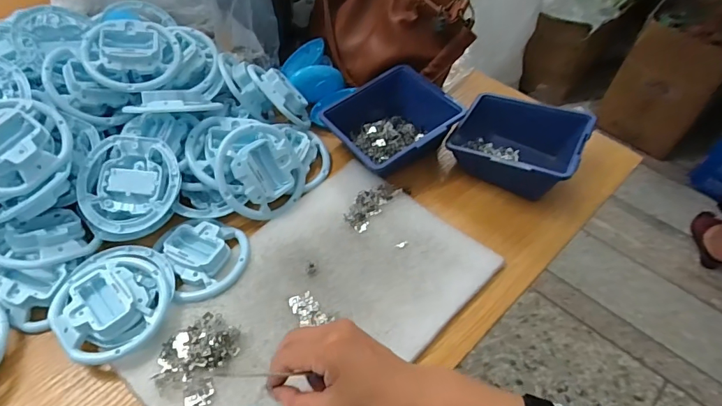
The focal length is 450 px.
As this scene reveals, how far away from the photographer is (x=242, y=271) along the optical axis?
0.451 m

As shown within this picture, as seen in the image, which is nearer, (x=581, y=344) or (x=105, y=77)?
(x=105, y=77)

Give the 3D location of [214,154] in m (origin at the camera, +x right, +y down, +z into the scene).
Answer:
(-0.156, -0.051, 0.478)

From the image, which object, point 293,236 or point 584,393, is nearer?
point 293,236

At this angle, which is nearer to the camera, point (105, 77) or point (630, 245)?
point (105, 77)

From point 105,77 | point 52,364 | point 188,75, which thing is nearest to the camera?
point 52,364

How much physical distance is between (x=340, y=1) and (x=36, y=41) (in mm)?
364

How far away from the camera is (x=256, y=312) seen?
1.394ft

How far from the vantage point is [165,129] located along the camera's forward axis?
1.617ft

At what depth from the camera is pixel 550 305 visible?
1240 millimetres

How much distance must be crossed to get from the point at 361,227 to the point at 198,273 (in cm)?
17.4

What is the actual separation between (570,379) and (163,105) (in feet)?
3.484

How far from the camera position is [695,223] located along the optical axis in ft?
4.486

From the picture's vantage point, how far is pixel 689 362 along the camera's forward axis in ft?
3.674

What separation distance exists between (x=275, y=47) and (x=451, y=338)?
0.430 meters

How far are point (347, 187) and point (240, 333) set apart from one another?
0.682 feet

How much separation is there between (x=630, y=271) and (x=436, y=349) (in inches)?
41.86

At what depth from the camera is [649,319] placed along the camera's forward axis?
1.191m

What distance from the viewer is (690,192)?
4.597ft

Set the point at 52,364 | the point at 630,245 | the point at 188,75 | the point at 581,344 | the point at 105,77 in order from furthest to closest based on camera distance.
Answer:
the point at 630,245 → the point at 581,344 → the point at 188,75 → the point at 105,77 → the point at 52,364

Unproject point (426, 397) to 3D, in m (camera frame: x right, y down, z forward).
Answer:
(0.044, 0.134, 0.310)

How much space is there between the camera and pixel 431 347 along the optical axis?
42.0 cm

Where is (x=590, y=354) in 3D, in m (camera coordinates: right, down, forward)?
(0.566, 0.377, 1.146)
